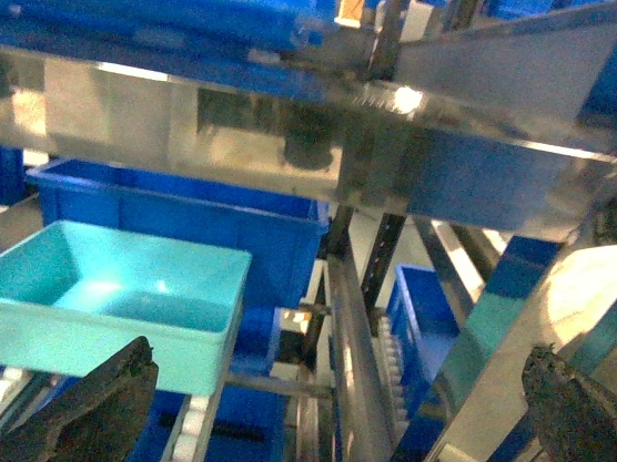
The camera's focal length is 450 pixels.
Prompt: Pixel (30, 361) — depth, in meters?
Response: 0.522 meters.

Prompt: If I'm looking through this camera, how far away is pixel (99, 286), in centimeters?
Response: 72.6 centimeters.

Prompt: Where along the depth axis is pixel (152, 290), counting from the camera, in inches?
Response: 28.7 inches.

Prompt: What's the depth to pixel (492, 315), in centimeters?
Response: 21.7 centimeters.

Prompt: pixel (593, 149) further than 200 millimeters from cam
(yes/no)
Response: No.

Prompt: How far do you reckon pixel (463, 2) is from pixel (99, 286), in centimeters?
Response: 78.0 centimeters.

